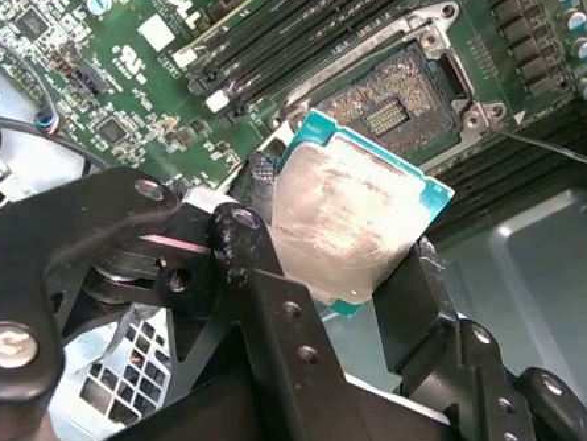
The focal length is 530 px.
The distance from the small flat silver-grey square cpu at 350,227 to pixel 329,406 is 76 millimetres.
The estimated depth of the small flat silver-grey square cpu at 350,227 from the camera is 141 millimetres.
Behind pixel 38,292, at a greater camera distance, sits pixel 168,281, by 37 millimetres.
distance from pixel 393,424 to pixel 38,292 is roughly 57 millimetres
